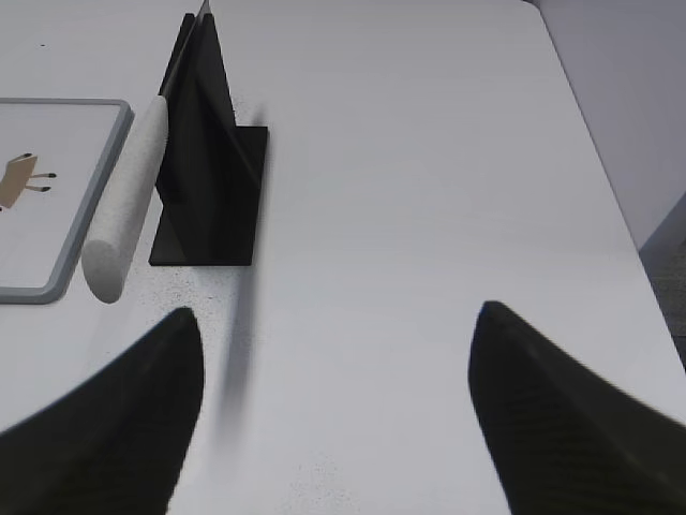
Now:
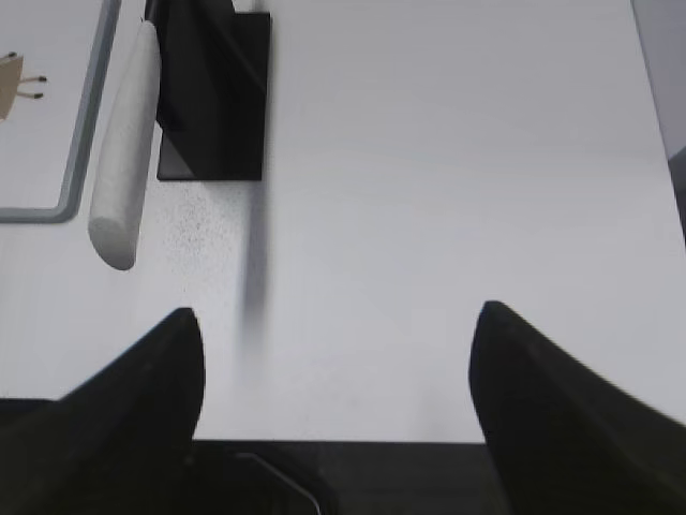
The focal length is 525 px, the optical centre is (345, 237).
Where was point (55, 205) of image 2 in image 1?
[44, 284]
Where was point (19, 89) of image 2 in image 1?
[28, 183]
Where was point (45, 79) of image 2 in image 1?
[54, 176]
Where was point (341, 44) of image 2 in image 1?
[332, 155]
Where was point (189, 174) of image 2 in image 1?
[180, 257]
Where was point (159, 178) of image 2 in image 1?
[150, 263]
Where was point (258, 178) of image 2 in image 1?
[248, 263]
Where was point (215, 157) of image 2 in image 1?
[209, 240]
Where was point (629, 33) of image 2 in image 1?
[589, 153]
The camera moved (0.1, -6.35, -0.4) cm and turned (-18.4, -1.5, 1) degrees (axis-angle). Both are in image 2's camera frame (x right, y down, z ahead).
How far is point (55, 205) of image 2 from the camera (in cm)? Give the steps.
Match in image 1: (44, 284)
Lens distortion: small
With the camera's turn undone = (44, 284) rotated by (18.4, 1.5, -1) degrees = (55, 119)
Shift in y = 119 - 205 = -86 px
Pixels from centre = 119 - 237 = -118 px
Depth = (focal length × move down - pixels from centre × move ahead) / shift = (525 × (-6.35) - (-118) × (-0.4)) / (-86) = (-3333.75 - 47.2) / (-86) = -3380.95 / (-86) = 39.3 cm
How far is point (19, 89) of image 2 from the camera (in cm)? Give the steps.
Match in image 1: (28, 183)
Lens distortion: small
With the camera's turn undone = (28, 183) rotated by (18.4, 1.5, -1) degrees = (17, 9)
Shift in y = 9 - 89 = -80 px
Pixels from centre = 9 - 237 = -228 px
Depth = (focal length × move down - pixels from centre × move ahead) / shift = (525 × (-6.35) - (-228) × (-0.4)) / (-80) = (-3333.75 - 91.2) / (-80) = -3424.95 / (-80) = 42.8 cm
